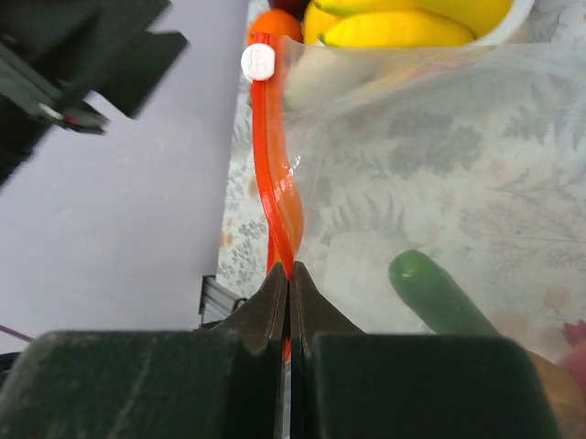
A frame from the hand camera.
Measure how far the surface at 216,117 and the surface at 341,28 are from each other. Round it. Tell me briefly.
Close to 59 cm.
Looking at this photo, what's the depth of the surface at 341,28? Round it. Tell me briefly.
It's 28 cm away.
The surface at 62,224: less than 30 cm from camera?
No
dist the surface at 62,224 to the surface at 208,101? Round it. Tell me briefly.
Best guess: 39 cm.
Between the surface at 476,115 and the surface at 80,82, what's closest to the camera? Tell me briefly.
The surface at 80,82 is closest.
